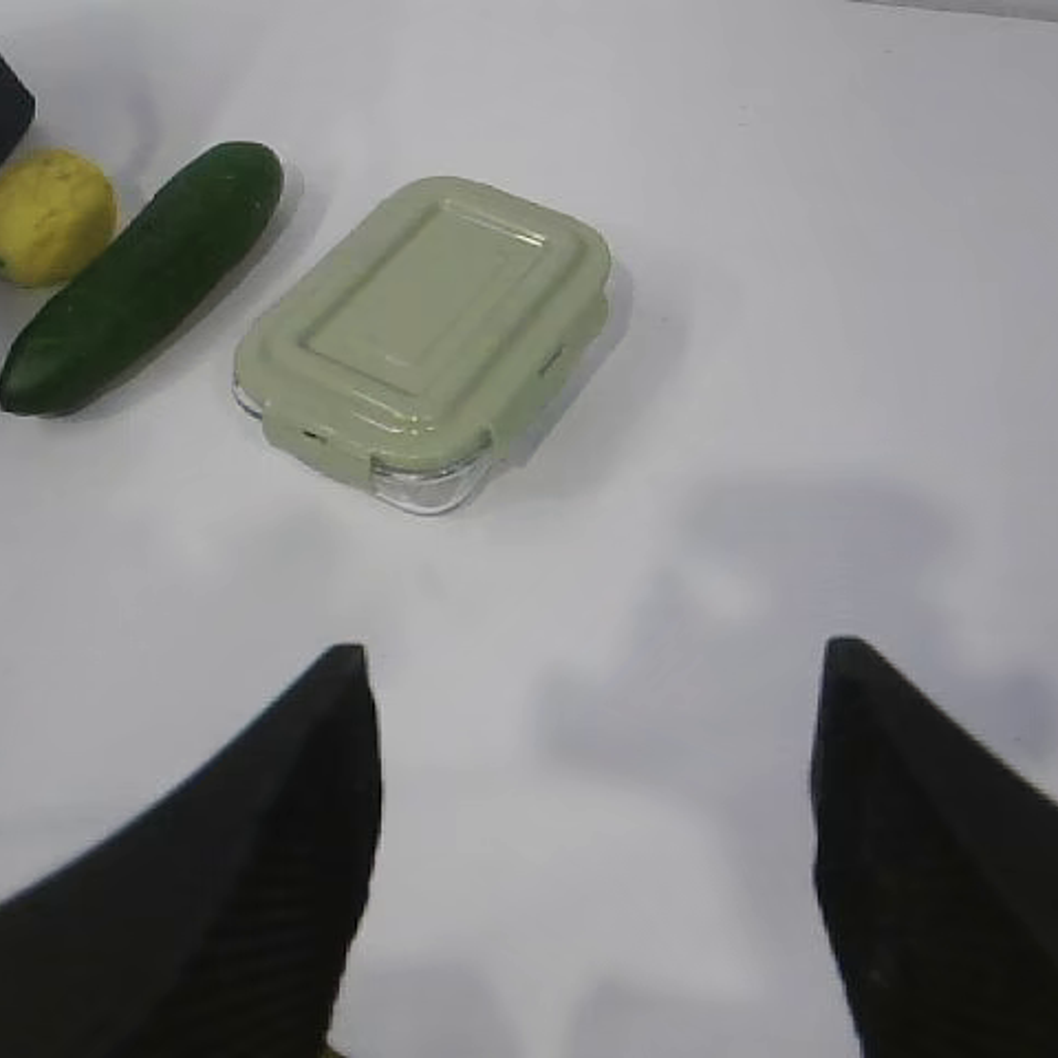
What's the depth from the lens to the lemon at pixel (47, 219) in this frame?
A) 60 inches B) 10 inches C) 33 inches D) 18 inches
D

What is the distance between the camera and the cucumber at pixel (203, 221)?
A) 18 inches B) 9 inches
A

